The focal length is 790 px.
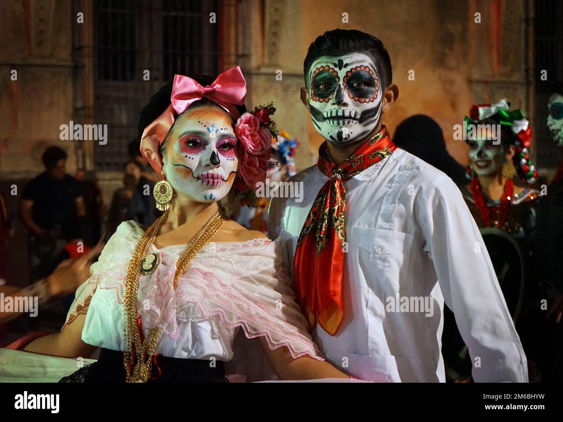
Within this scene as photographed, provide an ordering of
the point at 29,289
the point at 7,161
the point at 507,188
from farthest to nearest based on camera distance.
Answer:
the point at 7,161, the point at 507,188, the point at 29,289

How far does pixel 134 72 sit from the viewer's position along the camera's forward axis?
263 inches

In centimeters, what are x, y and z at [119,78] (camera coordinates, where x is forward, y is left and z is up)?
(668, 138, 113)

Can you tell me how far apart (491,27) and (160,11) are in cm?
272

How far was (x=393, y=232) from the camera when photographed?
2837 millimetres

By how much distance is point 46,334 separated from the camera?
308 centimetres

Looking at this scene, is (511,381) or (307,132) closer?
(511,381)

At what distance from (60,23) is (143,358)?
14.6 ft

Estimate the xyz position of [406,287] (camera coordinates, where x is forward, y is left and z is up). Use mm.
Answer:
(2859, -452, -278)

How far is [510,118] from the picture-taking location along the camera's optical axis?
4.78 metres

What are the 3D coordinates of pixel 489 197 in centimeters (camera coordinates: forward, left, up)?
(473, -125, 8)

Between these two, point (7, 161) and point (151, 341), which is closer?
point (151, 341)

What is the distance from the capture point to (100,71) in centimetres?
668

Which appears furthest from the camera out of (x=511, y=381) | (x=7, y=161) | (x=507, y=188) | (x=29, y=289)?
(x=7, y=161)

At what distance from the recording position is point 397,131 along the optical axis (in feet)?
17.5

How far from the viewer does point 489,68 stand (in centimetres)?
647

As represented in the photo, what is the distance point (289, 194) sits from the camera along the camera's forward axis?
125 inches

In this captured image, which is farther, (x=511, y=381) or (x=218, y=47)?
(x=218, y=47)

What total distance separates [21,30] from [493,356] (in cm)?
490

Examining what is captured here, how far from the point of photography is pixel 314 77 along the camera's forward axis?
9.78 ft

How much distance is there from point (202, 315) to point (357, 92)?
996 millimetres

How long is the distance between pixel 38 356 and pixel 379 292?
1329 millimetres

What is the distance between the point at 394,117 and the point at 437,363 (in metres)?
3.35
